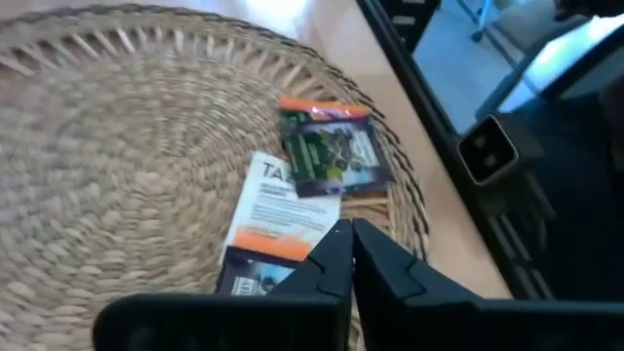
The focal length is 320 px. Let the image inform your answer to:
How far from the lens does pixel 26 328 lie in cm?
14.9

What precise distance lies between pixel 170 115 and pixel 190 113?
1.5cm

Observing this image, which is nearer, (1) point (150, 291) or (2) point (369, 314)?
(2) point (369, 314)

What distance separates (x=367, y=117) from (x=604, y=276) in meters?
0.230

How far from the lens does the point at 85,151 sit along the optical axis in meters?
0.206

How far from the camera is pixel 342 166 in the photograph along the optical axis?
0.763 ft

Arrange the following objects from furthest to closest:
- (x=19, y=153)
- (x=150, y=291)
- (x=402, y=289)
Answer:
1. (x=19, y=153)
2. (x=150, y=291)
3. (x=402, y=289)

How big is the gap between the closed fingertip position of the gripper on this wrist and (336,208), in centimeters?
10.6

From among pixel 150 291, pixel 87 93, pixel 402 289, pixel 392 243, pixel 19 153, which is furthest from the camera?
pixel 87 93

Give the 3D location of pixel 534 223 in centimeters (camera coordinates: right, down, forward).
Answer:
(15.7, 3.2, 22.3)

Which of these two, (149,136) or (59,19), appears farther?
(59,19)

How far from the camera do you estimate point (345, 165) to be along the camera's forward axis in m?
0.233

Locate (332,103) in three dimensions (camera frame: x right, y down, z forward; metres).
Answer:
(0.016, -0.065, 0.274)

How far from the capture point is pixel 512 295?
0.215 m

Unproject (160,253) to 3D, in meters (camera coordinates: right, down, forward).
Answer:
(-0.088, 0.042, 0.179)

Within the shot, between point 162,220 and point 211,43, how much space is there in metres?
0.178

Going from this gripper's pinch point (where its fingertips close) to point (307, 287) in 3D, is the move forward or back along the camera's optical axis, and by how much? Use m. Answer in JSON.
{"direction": "back", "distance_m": 0.049}

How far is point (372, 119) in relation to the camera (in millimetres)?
277

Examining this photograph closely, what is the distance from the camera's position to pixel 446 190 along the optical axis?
0.253m

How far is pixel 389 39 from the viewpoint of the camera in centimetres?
35.8

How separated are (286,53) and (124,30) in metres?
0.142

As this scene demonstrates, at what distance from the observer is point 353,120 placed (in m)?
0.260

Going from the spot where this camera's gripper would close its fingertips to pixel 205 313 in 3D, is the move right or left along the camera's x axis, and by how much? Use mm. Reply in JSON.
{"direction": "left", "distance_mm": 22}

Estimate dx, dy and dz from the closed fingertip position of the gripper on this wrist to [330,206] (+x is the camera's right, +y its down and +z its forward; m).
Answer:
(0.000, -0.001, 0.105)

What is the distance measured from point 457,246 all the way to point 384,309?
18.3 cm

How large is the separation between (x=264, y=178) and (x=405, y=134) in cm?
13.7
